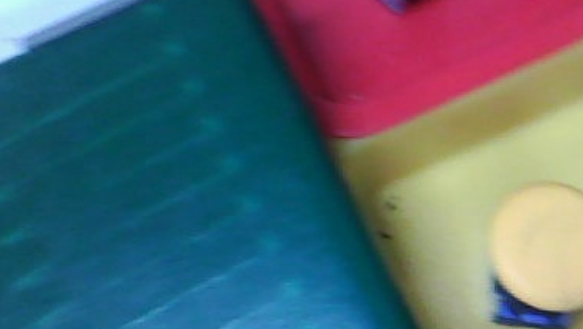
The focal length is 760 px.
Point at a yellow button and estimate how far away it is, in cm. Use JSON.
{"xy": [555, 242], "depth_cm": 22.5}
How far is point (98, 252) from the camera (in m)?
0.242
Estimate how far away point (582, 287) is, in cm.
22.2
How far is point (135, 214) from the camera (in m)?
0.245
